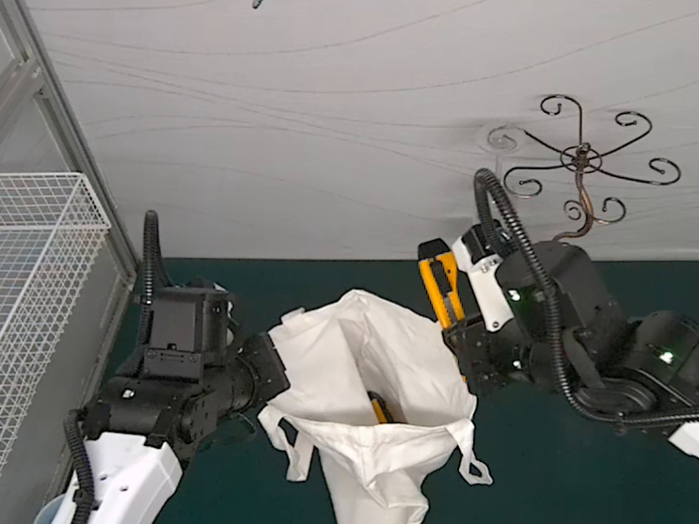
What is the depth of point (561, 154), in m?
0.930
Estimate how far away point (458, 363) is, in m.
0.624
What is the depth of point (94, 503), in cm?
47.2
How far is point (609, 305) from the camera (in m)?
0.513
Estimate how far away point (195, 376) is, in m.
0.584
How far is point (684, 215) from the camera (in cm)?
120.2
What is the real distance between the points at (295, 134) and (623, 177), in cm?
51.2
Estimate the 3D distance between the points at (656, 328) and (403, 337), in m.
0.380
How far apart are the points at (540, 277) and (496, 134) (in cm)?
51.5
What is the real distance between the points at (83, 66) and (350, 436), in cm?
69.0
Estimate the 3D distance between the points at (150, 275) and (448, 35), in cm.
57.8
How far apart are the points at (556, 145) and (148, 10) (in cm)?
57.5
